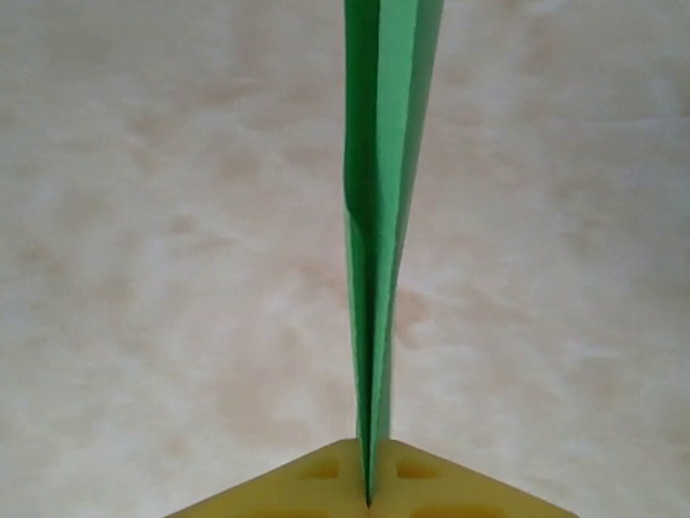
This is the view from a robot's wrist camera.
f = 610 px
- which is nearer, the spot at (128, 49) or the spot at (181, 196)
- That would be the spot at (181, 196).
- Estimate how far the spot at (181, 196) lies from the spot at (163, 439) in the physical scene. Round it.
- I'd say 15 centimeters.
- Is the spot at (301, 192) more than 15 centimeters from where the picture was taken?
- yes
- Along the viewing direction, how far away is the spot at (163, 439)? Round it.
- It's roughly 34 centimeters from the lens.
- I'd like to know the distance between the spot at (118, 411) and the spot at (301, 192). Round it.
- Close to 17 centimeters.
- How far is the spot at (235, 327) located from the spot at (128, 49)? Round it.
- Best guess: 24 centimeters.
